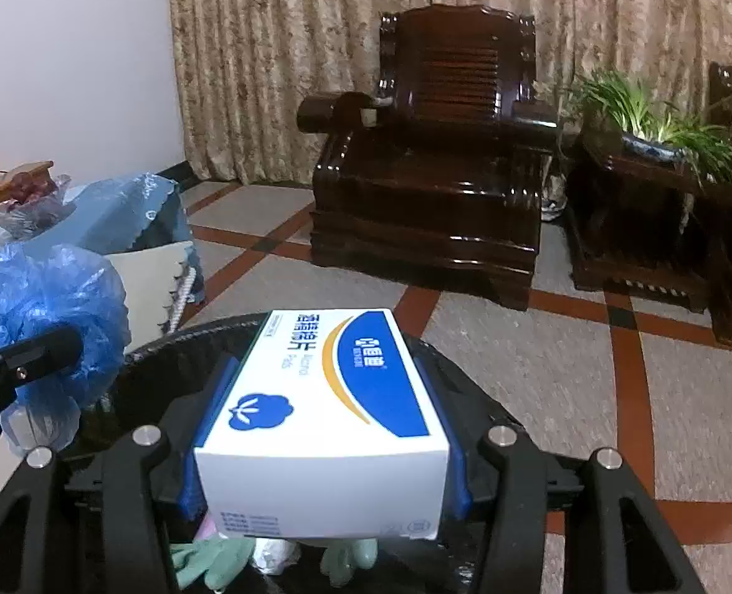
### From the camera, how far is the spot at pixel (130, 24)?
157.3 centimeters

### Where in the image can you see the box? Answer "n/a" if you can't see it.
(331, 404)

